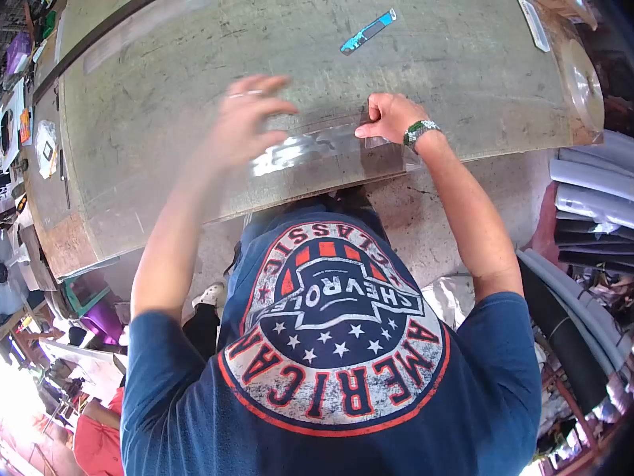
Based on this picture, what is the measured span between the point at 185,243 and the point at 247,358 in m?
0.177

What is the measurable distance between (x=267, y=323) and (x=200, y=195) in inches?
6.97

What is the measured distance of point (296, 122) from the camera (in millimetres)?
390

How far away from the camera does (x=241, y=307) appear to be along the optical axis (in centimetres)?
29.4

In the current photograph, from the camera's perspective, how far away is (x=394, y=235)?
1.375 m

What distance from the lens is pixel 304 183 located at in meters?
0.427

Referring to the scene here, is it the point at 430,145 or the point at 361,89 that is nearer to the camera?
the point at 430,145

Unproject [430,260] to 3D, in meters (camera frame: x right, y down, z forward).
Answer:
(0.732, 0.143, 1.450)

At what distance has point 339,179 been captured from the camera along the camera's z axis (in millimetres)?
431

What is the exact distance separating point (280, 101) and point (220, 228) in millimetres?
1109

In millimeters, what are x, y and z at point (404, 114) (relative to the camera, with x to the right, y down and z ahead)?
(133, -182, 312)

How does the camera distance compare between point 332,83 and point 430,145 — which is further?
point 332,83

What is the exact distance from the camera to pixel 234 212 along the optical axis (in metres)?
0.440

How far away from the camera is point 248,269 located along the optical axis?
0.336m

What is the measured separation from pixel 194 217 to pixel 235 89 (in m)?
0.190

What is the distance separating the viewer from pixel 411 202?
1.295 meters

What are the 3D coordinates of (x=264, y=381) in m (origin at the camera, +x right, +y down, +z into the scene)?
(-0.039, 0.113, 0.165)

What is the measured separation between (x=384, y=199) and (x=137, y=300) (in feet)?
4.071

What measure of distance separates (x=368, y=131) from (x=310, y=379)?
1.221 feet

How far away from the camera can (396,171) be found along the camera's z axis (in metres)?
0.434
